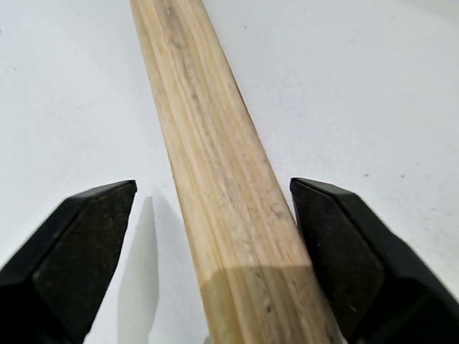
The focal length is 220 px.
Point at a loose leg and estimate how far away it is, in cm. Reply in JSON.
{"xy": [215, 165], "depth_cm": 8.7}
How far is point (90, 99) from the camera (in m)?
0.134
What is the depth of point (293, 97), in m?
0.117
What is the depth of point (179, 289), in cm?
9.5
